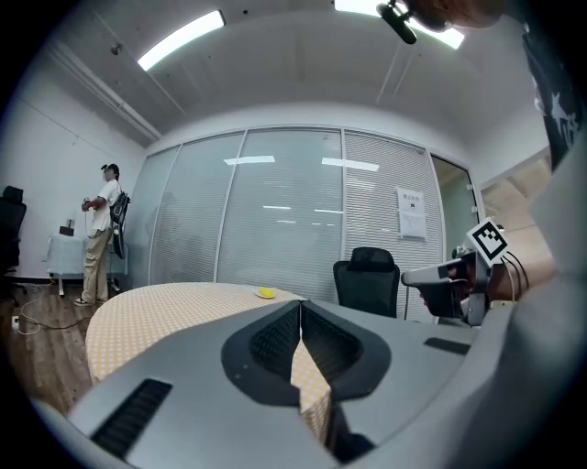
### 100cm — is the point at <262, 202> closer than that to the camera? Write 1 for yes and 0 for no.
0

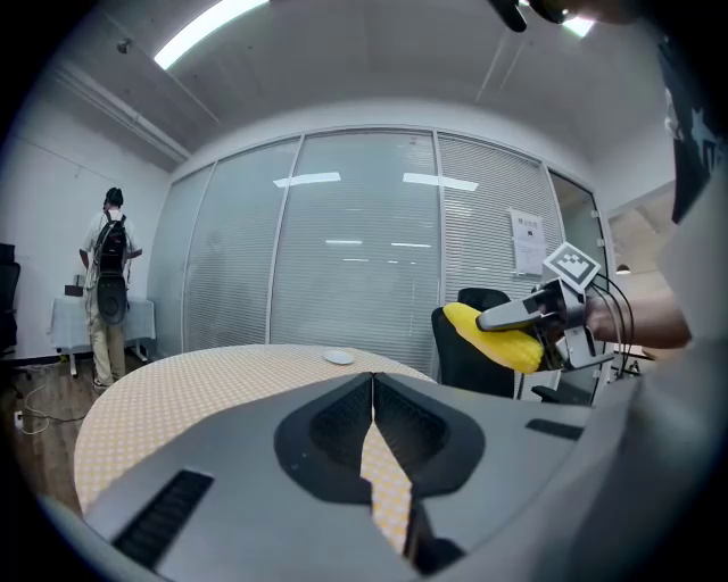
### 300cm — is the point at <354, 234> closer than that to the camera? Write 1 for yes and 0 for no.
1

